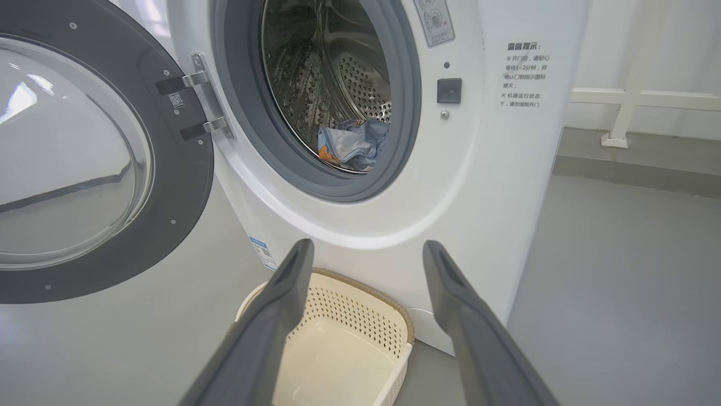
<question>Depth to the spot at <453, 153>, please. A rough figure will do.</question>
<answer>284 mm</answer>
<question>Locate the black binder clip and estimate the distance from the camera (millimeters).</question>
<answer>Can't see any black binder clip</answer>
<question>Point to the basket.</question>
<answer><350, 308></answer>
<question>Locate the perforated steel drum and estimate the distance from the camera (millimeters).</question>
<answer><337, 67>, 626 mm</answer>
